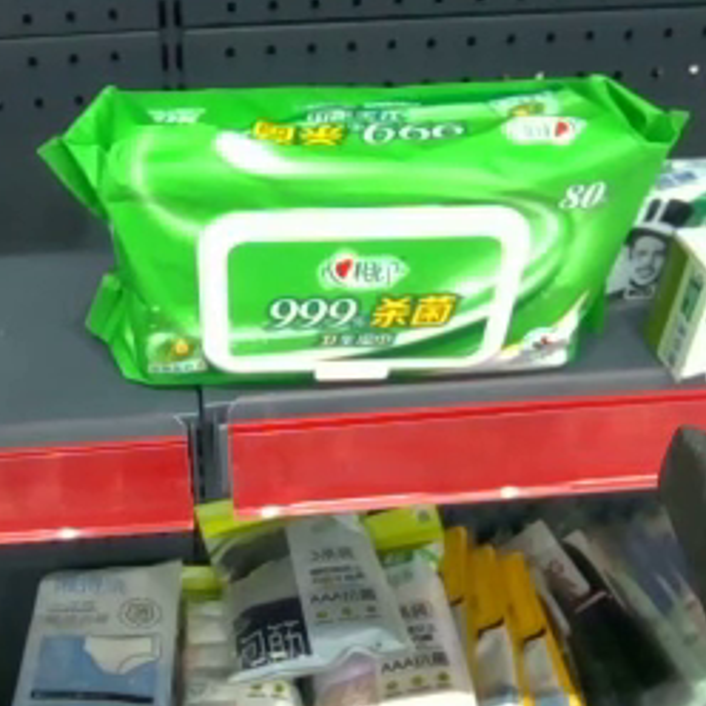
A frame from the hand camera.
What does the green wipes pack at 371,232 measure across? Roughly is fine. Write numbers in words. nine centimetres
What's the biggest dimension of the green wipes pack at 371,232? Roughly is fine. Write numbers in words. fifteen centimetres
